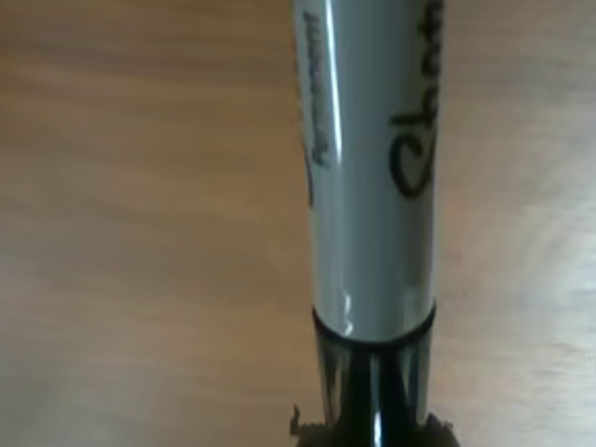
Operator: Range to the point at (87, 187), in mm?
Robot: approx. 196 millimetres
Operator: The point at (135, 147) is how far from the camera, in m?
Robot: approx. 0.18 metres
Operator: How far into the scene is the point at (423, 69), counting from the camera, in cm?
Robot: approx. 6 centimetres
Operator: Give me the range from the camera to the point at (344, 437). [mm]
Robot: approx. 86 millimetres
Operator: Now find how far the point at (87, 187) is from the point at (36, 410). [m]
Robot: approx. 0.11 metres
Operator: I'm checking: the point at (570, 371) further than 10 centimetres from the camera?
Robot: yes
